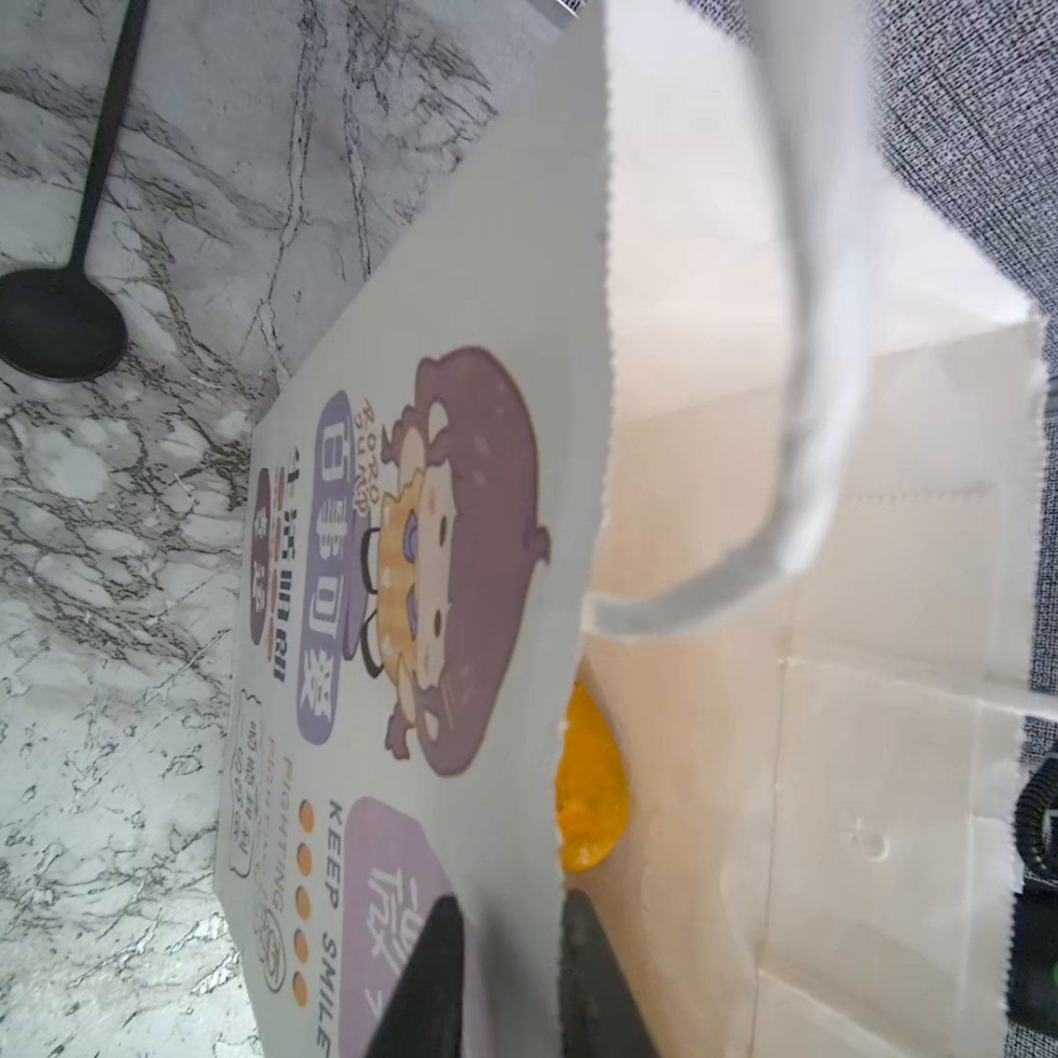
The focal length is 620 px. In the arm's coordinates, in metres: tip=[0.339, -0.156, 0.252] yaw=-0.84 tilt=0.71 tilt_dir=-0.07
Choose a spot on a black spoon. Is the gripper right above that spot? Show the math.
Black spoon: at (48, 320)
Where the gripper would land: (373, 821)
Gap right in the picture: about -0.072 m
Gap up in the picture: about 0.148 m
Picture right, in the arm's axes = (cos(yaw), sin(yaw)) = (cos(-0.84), sin(-0.84)) = (0.667, -0.745)
Picture up, in the arm's axes = (-sin(yaw), cos(yaw)) = (0.745, 0.667)
Move = gap right * picture right + gap up * picture up = -0.072 * (0.667, -0.745) + 0.148 * (0.745, 0.667) = (0.062, 0.152) m
New position = tip + move = (0.339, -0.156) + (0.062, 0.152) = (0.401, -0.004) m
Distance to move = sqrt(0.062^2 + 0.152^2) = 0.164 m
Lined up (within 0.02 m)? 0.164 >= 0.02, so no
